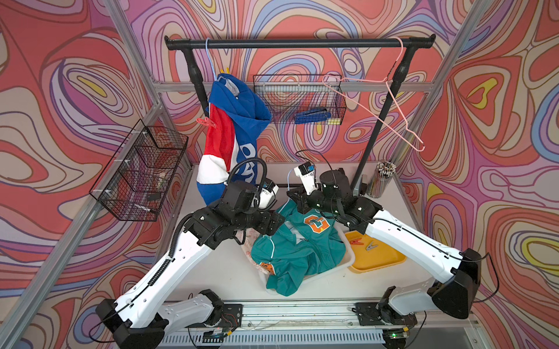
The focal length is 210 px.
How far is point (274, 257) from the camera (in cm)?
68.4
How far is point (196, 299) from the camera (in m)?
0.613
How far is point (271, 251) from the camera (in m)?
0.687
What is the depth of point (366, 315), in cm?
72.9
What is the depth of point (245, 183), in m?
0.533
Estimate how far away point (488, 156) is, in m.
0.685
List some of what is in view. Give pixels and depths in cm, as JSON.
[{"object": "red clothespin on pink jacket", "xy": [355, 242], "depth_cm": 91.6}, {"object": "red clothespin on blue jacket", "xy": [206, 122], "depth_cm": 54.3}, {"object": "blue object in back basket", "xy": [316, 114], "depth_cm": 92.1}, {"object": "cup of pencils", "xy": [385, 170], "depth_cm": 94.7}]
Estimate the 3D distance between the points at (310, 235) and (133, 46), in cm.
93.1
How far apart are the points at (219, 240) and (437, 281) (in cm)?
46.5
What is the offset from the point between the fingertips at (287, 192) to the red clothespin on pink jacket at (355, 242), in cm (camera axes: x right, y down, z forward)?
29.8, 21.9, 19.6
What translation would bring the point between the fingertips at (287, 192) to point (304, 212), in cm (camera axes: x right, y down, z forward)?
4.9, 5.4, -8.0
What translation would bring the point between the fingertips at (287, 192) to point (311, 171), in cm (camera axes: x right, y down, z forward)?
6.5, -6.8, -10.0
